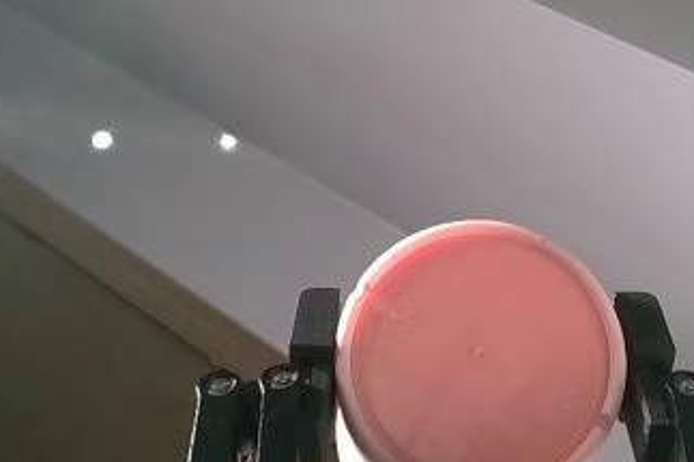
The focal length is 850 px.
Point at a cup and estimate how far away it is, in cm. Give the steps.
Pixel: (475, 374)
Edge pixels: (336, 362), (624, 348)
Span in pixels = √((624 − 336)² + (362 − 348)²) = 288 px
True span ≈ 5.4 cm
Depth = focal length × true span / span in pixels = 850 × 5.4 / 288 = 15.9 cm
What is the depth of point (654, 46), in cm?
68.5
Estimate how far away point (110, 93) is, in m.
1.39
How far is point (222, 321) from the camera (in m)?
1.21
